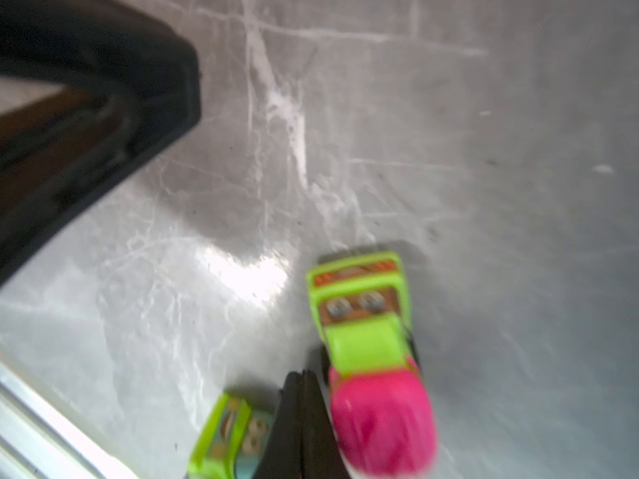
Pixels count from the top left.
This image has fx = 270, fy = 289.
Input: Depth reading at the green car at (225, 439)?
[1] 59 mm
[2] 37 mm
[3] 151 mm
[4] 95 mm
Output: [4]
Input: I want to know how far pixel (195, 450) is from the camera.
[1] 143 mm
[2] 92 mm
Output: [2]
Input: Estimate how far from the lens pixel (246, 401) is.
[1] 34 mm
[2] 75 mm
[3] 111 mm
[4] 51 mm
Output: [3]
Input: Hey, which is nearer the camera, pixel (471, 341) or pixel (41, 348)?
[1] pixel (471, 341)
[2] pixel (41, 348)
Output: [1]
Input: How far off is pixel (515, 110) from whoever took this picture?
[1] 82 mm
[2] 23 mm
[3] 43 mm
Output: [1]
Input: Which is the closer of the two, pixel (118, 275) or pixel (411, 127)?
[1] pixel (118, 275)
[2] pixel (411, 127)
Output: [2]
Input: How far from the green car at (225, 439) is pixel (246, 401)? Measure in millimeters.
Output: 17 mm
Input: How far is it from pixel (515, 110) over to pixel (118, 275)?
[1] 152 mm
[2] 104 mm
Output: [1]
